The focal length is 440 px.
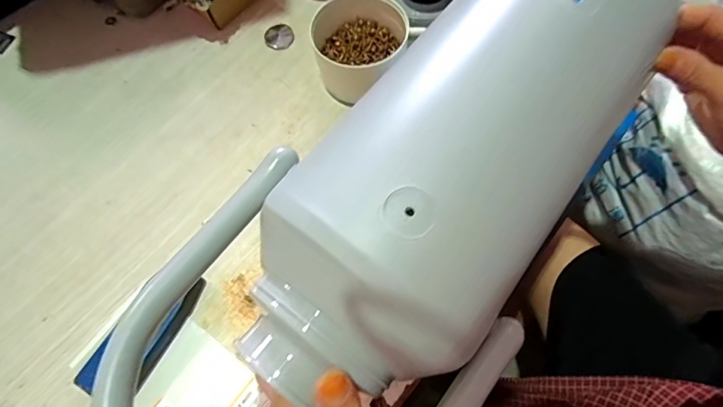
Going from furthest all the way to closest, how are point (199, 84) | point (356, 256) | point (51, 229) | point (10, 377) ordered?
point (199, 84) → point (51, 229) → point (10, 377) → point (356, 256)

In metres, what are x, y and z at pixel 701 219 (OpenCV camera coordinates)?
(0.418, 0.020, 0.544)

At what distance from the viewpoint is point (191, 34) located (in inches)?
23.73

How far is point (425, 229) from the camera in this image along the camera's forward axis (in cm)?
21.2

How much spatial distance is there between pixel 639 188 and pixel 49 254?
29.52 inches

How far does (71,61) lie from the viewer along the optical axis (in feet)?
1.963

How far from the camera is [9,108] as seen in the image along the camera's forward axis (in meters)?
0.573

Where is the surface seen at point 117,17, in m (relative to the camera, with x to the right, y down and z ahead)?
(-0.342, -0.261, 0.620)

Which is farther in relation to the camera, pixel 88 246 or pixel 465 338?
pixel 88 246

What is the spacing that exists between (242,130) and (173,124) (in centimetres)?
9.1

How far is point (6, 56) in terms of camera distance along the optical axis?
603 mm

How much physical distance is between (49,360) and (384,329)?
427 millimetres

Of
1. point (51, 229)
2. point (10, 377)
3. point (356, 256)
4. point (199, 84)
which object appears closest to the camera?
point (356, 256)

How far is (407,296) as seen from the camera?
203 mm

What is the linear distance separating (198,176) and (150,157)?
0.240ft

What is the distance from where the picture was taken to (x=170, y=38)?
0.607 metres

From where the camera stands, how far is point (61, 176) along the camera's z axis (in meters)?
0.539

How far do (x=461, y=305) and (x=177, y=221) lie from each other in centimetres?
38.1

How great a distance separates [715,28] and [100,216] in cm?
60.5

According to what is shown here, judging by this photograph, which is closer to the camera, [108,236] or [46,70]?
[108,236]

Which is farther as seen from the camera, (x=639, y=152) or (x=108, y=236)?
(x=639, y=152)

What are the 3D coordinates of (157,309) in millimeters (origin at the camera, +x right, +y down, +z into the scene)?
(-117, 61, 254)

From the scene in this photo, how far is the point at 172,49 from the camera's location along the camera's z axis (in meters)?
0.598
